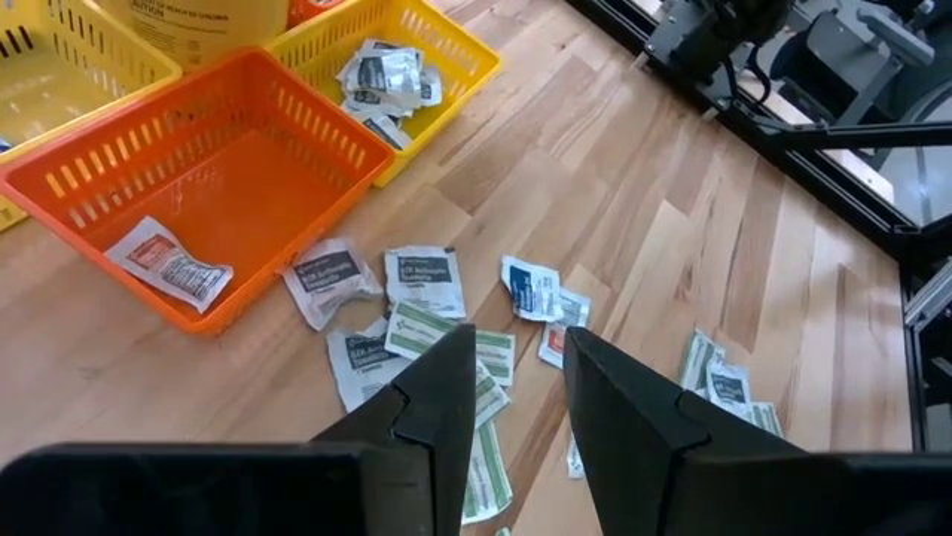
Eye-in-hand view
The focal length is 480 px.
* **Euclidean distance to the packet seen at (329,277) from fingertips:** 8.5 inches
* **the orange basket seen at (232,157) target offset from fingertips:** 6.7 inches to the left / 0.8 inches up / 8.7 inches forward
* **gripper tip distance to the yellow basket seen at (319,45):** 12.5 inches
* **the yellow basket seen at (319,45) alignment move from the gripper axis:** 4.9 inches to the left / 3.6 inches up
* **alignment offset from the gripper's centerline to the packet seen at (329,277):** 4.1 inches to the left / 2.0 inches down
